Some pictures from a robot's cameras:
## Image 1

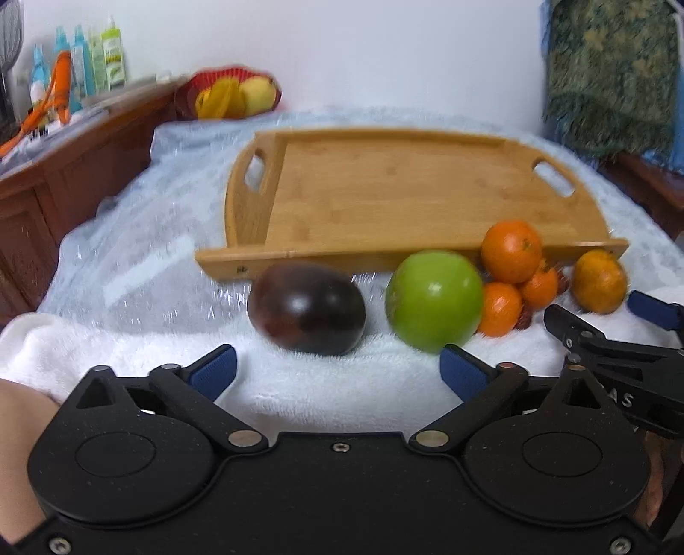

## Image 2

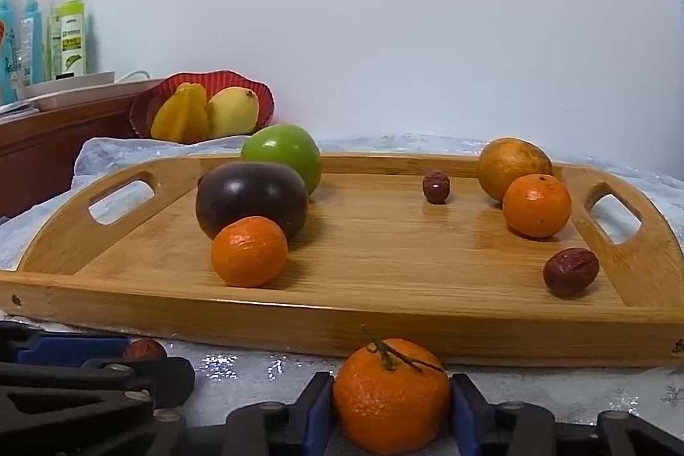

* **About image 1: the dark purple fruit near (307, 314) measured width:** 0.061 m
